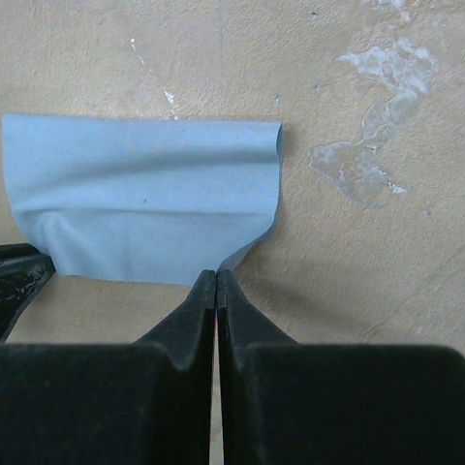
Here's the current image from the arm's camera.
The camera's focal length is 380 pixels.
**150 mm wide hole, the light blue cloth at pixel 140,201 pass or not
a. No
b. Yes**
b.

